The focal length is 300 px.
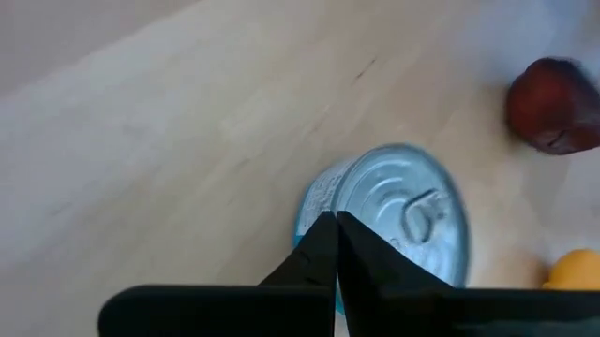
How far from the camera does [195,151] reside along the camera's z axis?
0.13 metres

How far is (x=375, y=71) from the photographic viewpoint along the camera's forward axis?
182 mm

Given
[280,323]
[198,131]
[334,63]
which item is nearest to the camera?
[280,323]

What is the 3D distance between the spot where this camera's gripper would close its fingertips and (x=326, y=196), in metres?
0.02

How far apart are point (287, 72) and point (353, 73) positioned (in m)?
0.04

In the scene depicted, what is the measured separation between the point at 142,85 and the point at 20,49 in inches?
1.47

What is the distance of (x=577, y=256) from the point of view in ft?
0.77

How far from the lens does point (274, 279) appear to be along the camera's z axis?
0.202ft

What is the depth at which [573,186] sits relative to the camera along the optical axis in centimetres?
29.9

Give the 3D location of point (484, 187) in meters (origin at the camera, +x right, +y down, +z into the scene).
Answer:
(0.135, 0.012, 0.224)

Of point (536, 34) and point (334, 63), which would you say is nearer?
point (334, 63)

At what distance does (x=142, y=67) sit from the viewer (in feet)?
0.39

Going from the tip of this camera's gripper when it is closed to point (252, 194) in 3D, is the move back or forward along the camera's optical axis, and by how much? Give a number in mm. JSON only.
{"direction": "forward", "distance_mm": 27}

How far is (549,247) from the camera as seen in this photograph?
0.861 ft

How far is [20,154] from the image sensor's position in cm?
9.9

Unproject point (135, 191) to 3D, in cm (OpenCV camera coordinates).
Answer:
(-6.3, 0.8, 11.4)

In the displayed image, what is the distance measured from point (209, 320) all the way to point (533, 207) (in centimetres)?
30.4

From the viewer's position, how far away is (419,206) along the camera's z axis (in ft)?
0.47

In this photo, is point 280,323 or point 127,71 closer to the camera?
point 280,323

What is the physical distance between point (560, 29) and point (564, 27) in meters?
0.01

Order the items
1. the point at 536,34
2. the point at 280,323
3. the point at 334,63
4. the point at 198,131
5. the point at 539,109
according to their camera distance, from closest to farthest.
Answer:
the point at 280,323 → the point at 198,131 → the point at 334,63 → the point at 539,109 → the point at 536,34

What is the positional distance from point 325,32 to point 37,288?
0.17 metres

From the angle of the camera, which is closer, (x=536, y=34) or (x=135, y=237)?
(x=135, y=237)

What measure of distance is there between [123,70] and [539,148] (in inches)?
11.27

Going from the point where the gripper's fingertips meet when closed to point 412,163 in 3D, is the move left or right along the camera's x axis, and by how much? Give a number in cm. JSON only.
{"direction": "right", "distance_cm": 4.2}

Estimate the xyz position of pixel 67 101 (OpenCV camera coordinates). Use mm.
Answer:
(-83, -25, 106)

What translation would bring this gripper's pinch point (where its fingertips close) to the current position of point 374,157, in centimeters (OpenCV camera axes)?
(2.1, -2.5, 2.4)
